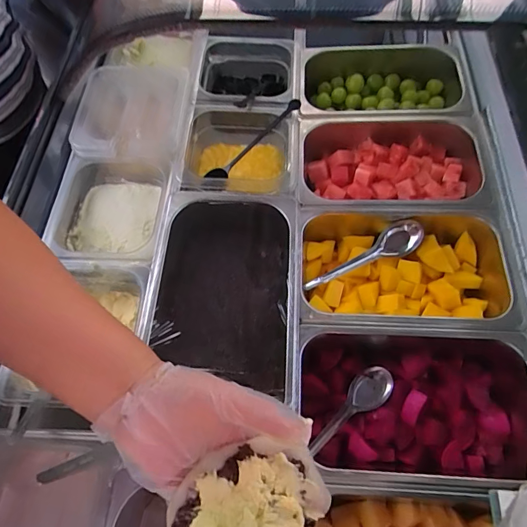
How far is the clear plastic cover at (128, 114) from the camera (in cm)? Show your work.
Opposite edges: (77, 113), (182, 113)
Actual size ≈ 16.0 cm
Size in the image = 182 - 77 = 105 px
Focal length ≈ 400 px
Distance = focal length × actual size / size in the image = 400 × 16.0 / 105 = 61.0 cm
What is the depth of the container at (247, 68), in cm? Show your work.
Opposite edges: (200, 70), (293, 70)
Actual size ≈ 15.8 cm
Size in the image = 293 - 200 = 93 px
Distance = focal length × actual size / size in the image = 400 × 15.8 / 93 = 68.0 cm
